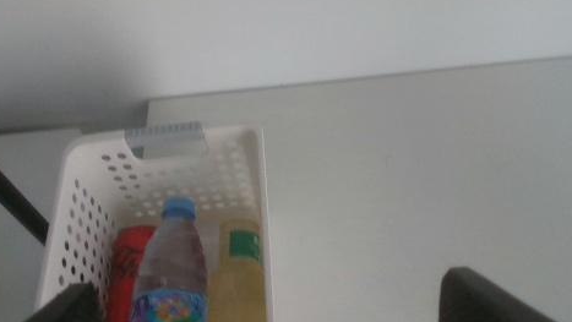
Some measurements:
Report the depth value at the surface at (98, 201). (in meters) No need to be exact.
0.52 m

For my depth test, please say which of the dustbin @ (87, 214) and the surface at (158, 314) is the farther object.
the dustbin @ (87, 214)

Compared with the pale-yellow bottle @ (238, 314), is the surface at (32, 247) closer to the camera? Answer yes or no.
no

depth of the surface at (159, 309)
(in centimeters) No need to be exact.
42 cm

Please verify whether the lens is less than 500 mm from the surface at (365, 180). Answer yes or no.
no

